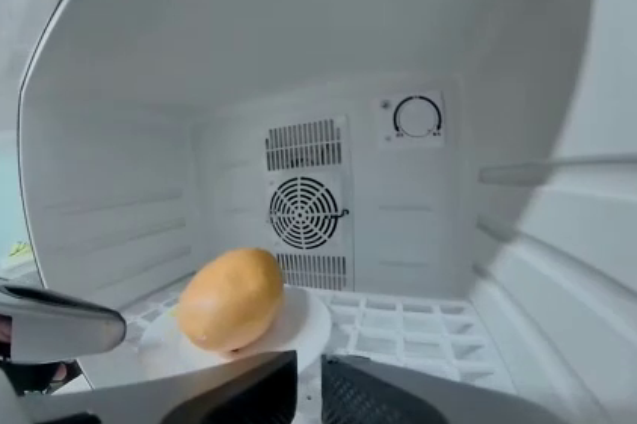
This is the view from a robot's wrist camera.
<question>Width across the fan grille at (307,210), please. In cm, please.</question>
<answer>Approx. 7.9 cm</answer>
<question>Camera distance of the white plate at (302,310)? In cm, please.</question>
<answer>Approx. 19.4 cm</answer>
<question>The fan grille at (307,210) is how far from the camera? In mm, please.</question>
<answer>Approx. 239 mm</answer>
